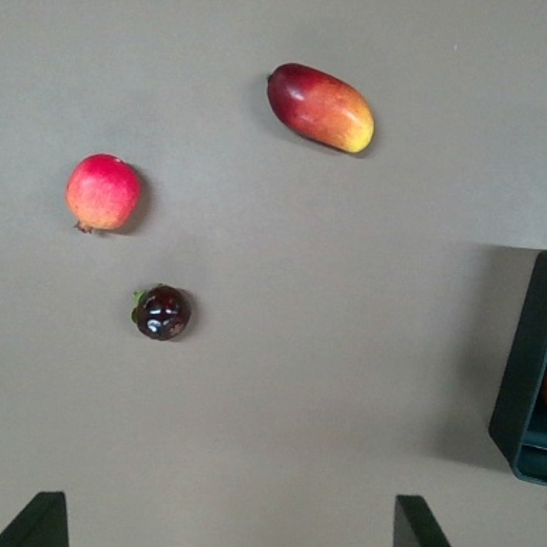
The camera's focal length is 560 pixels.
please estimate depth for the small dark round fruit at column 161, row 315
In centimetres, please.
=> Approx. 59.2 centimetres
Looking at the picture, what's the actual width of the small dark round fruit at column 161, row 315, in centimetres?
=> Approx. 5.8 centimetres
